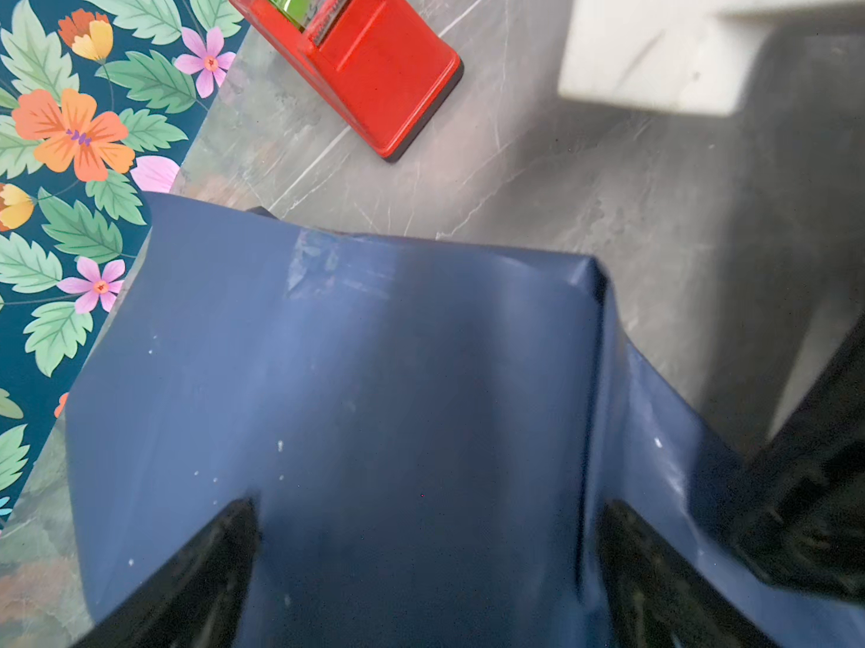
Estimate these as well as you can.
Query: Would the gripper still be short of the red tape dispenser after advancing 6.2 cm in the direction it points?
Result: yes
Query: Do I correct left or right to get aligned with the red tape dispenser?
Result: left
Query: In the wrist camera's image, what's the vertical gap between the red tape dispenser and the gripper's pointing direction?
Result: up by 10.5 cm
